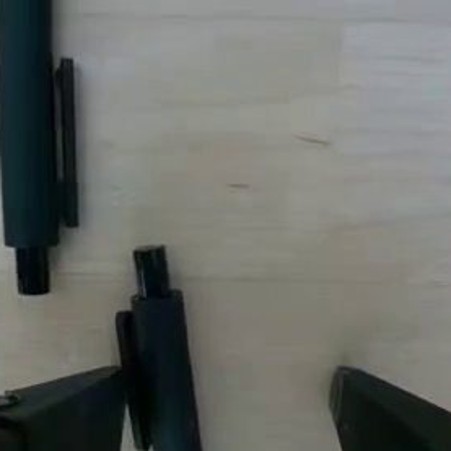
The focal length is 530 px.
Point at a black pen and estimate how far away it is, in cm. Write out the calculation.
Pixel: (173, 440)
Endpoints: (133, 422), (197, 414)
Apparent size = √((197 − 133)² + (422 − 414)²) = 64 px
Physical size ≈ 1.4 cm
Depth = focal length × physical size / apparent size = 530 × 1.4 / 64 = 11.6 cm
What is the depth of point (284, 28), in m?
0.095
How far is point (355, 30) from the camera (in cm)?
9.5
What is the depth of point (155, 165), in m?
0.101
